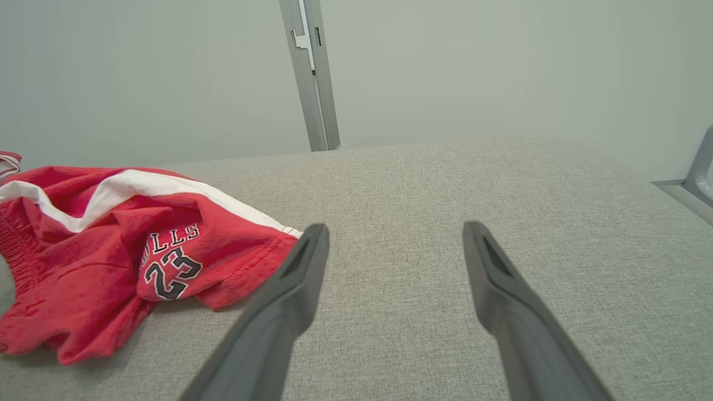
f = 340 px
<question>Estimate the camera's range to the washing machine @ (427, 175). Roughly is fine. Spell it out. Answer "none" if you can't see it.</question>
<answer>none</answer>
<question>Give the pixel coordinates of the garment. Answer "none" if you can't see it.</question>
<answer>(117, 248)</answer>
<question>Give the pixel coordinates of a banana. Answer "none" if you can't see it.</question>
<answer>none</answer>
